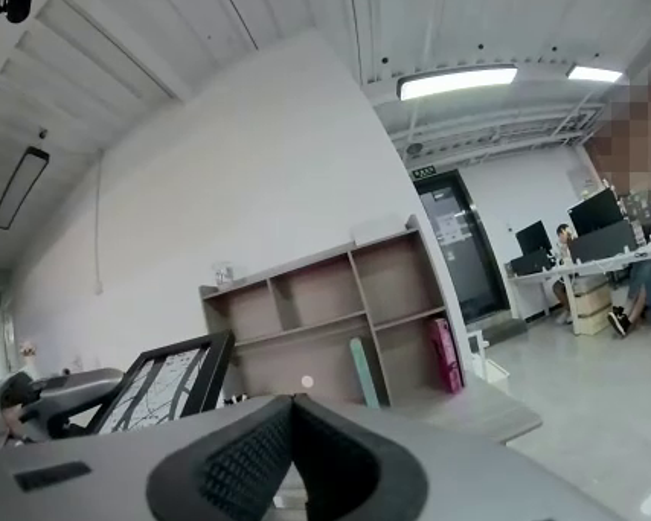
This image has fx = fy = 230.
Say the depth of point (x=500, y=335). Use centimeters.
277.5
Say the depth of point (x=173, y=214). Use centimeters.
107.1
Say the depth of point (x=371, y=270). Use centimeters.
87.5
